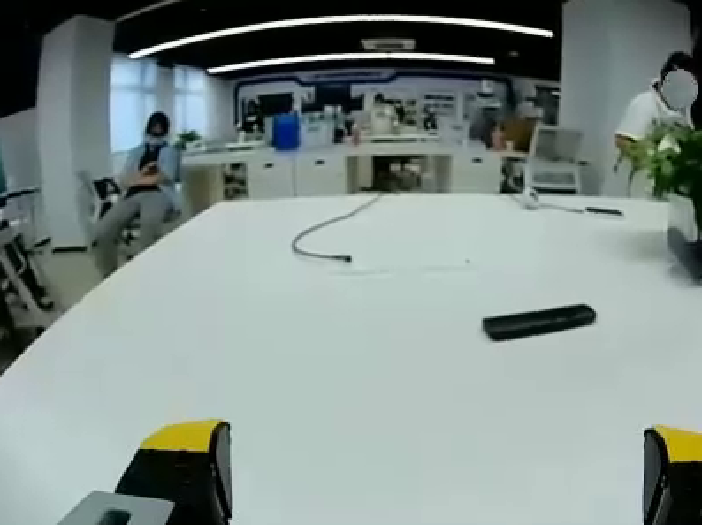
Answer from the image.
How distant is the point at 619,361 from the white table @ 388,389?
0.251 m

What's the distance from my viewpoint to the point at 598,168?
2.294 m

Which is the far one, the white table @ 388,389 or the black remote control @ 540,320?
the black remote control

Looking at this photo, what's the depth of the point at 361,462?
0.263 m

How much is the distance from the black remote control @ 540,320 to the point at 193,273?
0.568 m

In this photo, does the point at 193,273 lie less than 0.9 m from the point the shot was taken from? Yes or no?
yes

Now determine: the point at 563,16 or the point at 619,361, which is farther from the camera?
the point at 563,16

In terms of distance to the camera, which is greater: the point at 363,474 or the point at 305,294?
the point at 305,294

